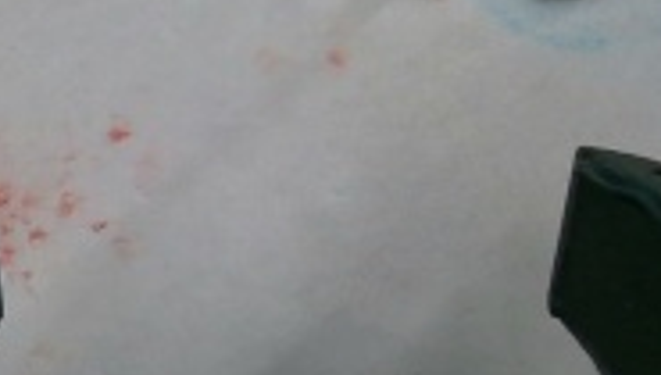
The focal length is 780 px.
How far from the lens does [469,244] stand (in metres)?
0.130

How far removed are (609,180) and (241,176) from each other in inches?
2.76

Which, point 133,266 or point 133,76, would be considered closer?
point 133,266

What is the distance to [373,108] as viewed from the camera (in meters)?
0.147

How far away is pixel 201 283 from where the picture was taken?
134 mm

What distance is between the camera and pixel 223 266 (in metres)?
0.135

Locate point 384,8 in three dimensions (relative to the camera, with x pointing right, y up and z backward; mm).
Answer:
(10, 35, -160)

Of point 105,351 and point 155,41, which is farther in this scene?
point 155,41

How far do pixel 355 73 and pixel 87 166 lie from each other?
0.056 meters

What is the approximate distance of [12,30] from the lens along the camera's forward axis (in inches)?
6.93

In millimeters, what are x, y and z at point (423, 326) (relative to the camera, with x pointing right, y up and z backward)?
(14, -22, -124)

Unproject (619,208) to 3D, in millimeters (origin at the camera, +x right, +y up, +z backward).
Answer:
(32, -3, -91)

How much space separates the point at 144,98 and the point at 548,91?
0.077 metres

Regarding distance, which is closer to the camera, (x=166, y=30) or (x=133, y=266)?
(x=133, y=266)

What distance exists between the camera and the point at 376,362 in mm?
122

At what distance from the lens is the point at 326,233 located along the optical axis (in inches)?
5.31

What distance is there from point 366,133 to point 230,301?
0.040m

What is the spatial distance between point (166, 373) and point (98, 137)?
2.13 inches

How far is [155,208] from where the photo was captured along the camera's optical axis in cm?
14.3

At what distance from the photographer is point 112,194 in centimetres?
14.7
